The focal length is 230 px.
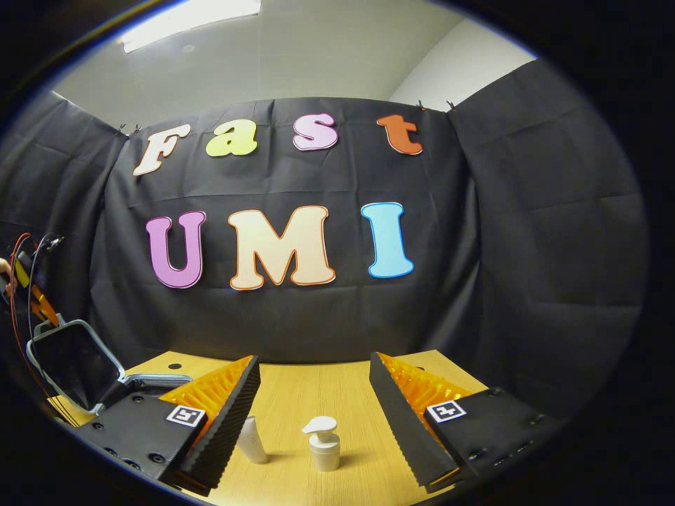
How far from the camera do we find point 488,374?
2.202 ft

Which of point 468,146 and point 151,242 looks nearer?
point 151,242

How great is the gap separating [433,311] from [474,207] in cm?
57.3

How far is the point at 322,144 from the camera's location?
2.846ft

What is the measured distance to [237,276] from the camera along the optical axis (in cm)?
69.8

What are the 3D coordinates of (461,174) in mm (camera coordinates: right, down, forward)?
(621, -438, 933)

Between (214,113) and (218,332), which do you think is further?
(214,113)

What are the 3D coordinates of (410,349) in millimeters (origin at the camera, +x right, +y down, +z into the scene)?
(298, 424, 778)

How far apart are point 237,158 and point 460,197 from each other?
39.08 inches

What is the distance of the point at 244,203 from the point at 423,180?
2.460ft

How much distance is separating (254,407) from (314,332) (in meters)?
0.36

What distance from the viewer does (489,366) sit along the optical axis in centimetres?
68.6

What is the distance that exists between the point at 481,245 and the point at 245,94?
2.19 meters

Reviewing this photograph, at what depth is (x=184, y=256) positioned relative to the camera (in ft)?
2.21

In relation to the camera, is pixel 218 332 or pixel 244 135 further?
pixel 244 135

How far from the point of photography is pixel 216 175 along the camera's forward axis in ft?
2.45

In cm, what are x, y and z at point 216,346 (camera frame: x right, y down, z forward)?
(-44.0, 39.1, 67.7)

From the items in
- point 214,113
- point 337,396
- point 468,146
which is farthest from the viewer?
point 468,146

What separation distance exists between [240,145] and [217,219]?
0.40 meters

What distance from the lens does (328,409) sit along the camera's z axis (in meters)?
0.46

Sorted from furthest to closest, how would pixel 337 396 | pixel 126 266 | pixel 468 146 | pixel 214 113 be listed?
pixel 468 146 > pixel 214 113 > pixel 126 266 > pixel 337 396

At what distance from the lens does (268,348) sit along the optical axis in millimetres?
705

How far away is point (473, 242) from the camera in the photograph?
86.0cm
